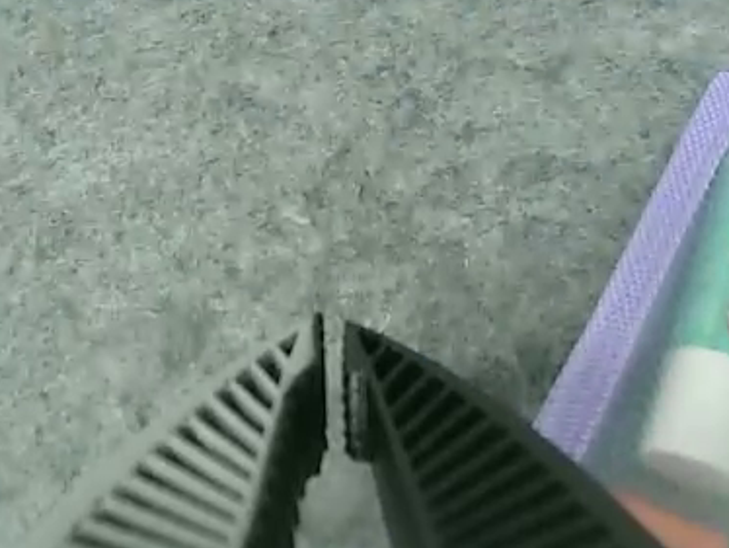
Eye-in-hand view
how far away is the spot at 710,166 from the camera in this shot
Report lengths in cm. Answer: 19.5 cm.
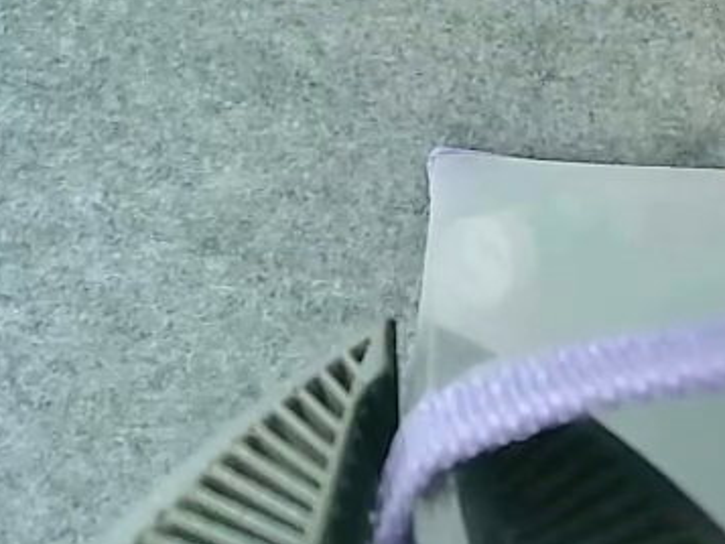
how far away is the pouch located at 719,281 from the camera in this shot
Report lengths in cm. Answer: 26.1 cm.
